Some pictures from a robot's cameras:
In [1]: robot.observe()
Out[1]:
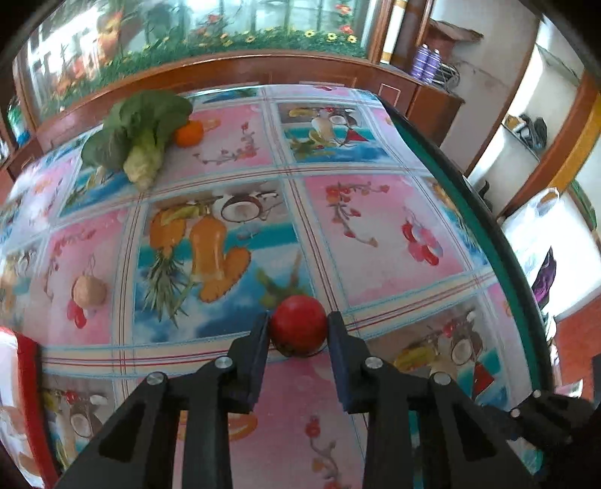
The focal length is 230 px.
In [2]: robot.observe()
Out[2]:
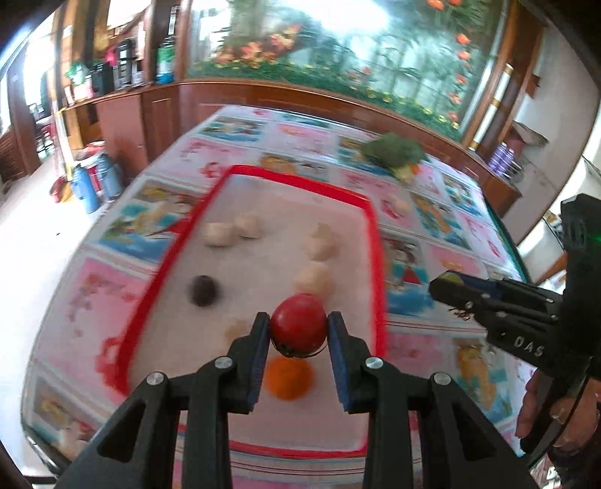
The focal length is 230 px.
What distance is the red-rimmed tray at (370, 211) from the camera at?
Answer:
28.0 centimeters
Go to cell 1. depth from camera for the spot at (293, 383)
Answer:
11.6 centimeters
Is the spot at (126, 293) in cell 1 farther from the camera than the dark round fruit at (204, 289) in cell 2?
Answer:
no
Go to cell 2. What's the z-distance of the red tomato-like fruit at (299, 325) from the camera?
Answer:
10.8 centimeters
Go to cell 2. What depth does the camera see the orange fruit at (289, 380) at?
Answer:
14.0 centimeters
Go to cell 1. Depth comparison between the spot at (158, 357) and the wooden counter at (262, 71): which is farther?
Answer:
the wooden counter at (262, 71)
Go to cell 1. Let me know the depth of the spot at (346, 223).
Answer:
17.9 centimeters
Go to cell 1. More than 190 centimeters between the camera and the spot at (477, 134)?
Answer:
no
